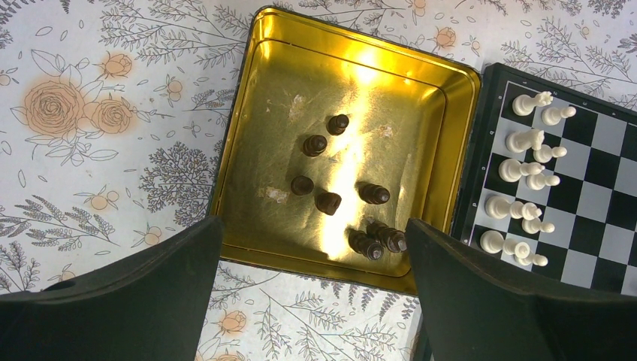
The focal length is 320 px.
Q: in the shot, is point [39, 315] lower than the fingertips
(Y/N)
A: Y
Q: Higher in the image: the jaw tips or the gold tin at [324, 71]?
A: the gold tin at [324, 71]
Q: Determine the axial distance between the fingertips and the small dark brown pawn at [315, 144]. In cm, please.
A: around 8.4 cm
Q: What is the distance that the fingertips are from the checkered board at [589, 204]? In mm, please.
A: around 282 mm
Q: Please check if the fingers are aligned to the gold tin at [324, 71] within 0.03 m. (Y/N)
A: Y
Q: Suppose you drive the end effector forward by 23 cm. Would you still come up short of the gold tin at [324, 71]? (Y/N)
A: N
